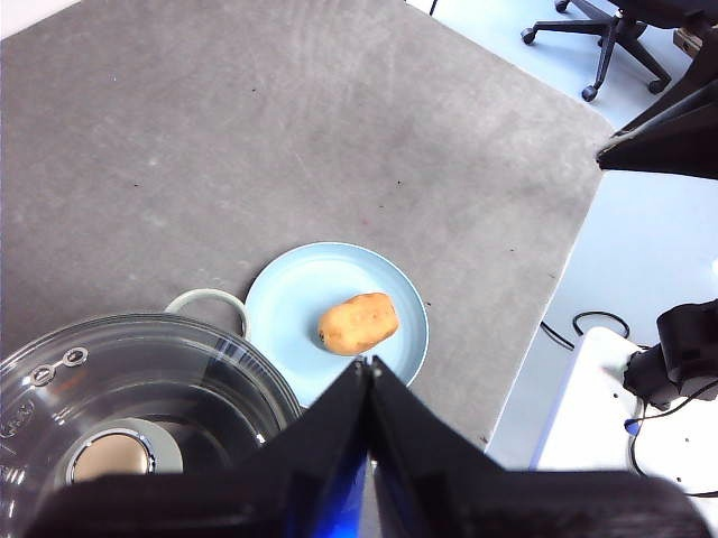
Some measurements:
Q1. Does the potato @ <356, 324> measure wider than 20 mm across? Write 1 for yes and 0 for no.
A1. 1

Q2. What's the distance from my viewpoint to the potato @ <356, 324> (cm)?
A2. 52.6 cm.

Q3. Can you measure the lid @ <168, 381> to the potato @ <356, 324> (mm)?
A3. 194 mm.

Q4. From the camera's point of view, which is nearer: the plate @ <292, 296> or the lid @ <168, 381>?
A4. The lid.

